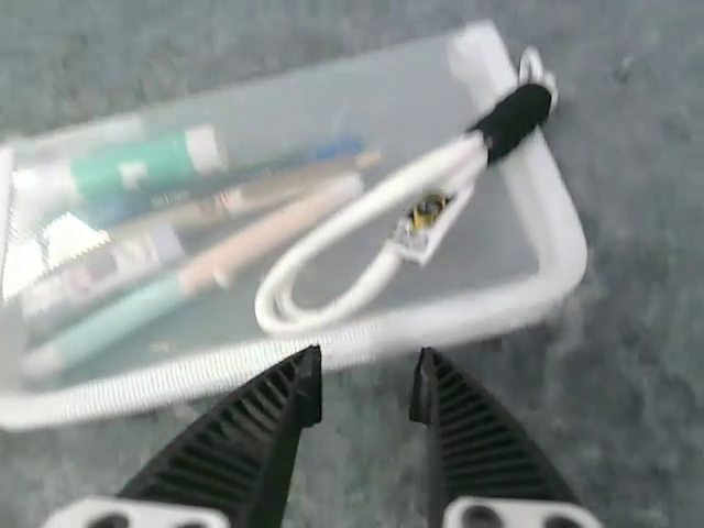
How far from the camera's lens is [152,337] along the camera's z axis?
0.203 m

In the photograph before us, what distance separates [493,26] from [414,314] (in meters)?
0.180

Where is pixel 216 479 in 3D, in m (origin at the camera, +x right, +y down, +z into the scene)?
(-0.025, 0.037, 0.085)

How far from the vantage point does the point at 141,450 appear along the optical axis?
0.185m

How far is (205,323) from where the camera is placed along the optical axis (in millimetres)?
203

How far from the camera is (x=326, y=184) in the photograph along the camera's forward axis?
23.1 centimetres

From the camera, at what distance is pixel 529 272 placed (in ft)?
0.647

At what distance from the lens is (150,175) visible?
0.804 feet

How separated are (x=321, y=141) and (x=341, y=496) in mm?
162

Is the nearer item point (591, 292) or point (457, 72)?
point (591, 292)

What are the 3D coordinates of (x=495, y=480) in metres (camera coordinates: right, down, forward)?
(0.022, 0.036, 0.084)

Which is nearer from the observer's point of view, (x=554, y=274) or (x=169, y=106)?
(x=554, y=274)

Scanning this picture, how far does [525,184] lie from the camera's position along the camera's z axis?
0.697 ft

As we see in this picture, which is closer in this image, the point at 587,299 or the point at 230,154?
the point at 587,299

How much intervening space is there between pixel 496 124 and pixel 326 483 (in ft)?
0.499

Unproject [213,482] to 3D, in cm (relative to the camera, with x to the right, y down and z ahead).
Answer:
(-2.5, 3.6, 8.3)

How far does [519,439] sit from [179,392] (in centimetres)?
13.2

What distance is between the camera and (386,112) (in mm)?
252

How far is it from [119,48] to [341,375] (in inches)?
10.14

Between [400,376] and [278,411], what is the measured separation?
0.088m

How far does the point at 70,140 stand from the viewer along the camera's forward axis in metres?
0.261
